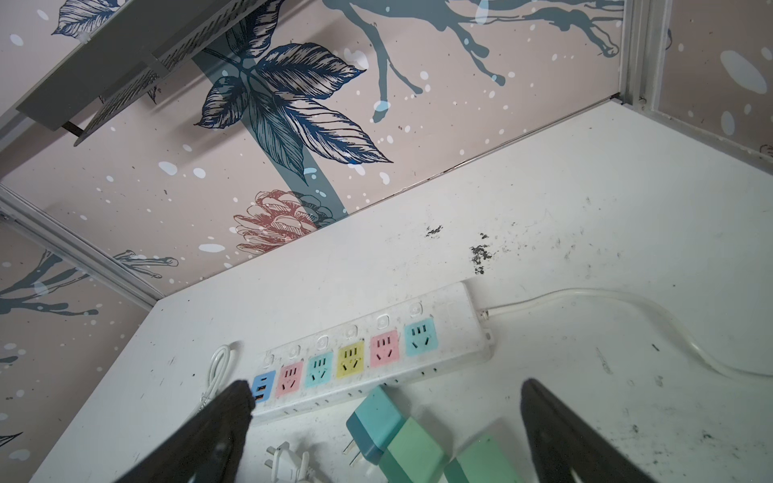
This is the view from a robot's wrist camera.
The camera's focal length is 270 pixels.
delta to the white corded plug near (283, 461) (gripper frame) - 98mm to the left, then 216mm down, then 84mm forward
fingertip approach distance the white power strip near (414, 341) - 145mm
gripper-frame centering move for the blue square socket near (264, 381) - 148mm to the left, then 215mm down
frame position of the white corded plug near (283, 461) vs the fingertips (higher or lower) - lower
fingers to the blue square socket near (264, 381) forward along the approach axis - 166mm
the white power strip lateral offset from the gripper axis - 33mm to the right
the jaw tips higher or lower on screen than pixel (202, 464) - higher
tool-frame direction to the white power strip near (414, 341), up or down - down
